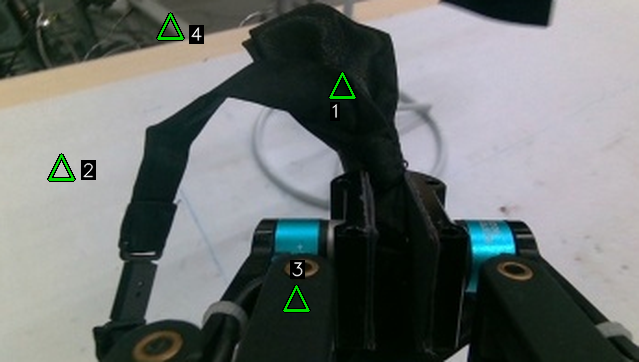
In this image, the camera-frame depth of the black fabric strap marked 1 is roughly 87mm.
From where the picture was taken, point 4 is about 1523mm away.
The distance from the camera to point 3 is 62mm.
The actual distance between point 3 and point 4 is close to 1666mm.
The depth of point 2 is 263mm.
